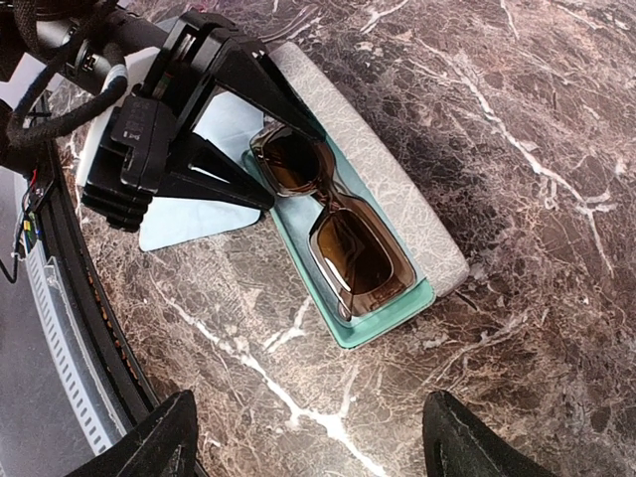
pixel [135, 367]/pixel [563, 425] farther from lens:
pixel [135, 367]
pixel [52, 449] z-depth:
0.275 metres
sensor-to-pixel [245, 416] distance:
0.216 metres
